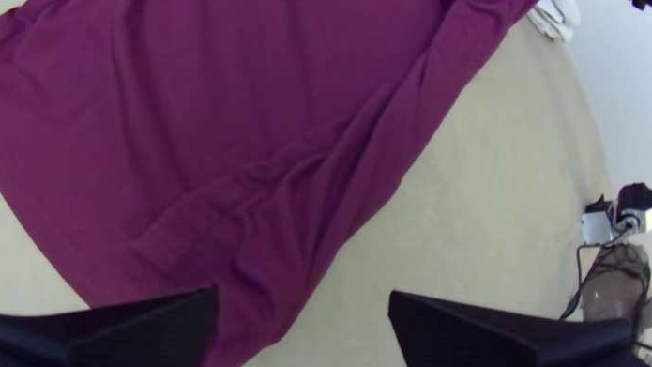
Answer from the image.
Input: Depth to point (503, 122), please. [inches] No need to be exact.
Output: 14in
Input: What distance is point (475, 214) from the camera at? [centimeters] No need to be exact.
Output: 31cm
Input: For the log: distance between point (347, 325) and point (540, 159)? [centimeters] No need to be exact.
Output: 37cm
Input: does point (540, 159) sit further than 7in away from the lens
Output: yep
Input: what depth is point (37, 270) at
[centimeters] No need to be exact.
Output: 14cm
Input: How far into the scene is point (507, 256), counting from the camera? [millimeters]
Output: 322mm
